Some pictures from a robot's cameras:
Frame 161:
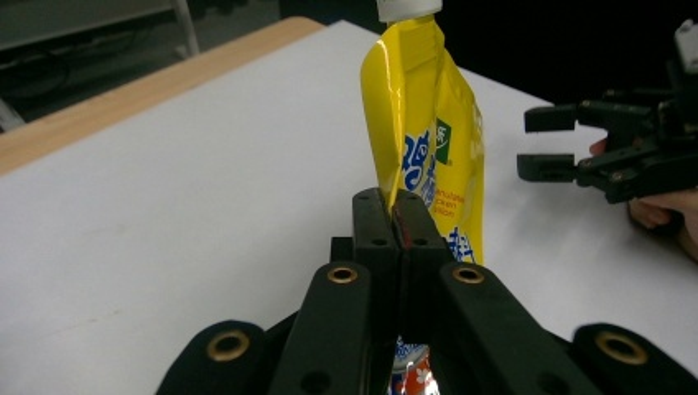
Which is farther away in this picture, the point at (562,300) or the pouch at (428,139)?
the point at (562,300)

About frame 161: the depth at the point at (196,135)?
0.345 meters

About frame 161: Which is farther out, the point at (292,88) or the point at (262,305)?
the point at (292,88)

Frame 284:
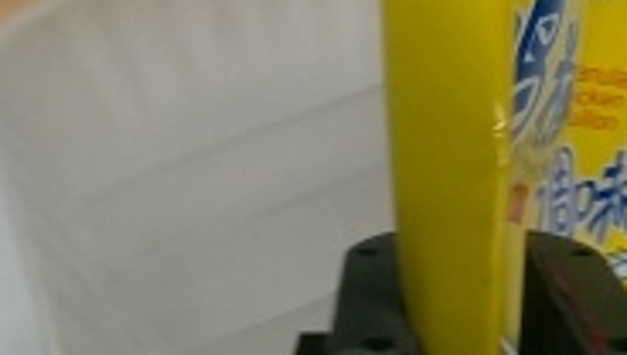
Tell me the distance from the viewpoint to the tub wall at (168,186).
0.241 meters

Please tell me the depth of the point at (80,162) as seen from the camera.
0.221 meters

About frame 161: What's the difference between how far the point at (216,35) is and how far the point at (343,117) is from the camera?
1.296 meters

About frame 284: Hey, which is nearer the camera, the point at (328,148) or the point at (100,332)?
the point at (100,332)

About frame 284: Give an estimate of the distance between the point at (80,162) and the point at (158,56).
0.038 meters

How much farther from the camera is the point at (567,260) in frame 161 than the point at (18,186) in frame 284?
0.094 meters

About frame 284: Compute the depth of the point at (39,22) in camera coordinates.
0.201 meters

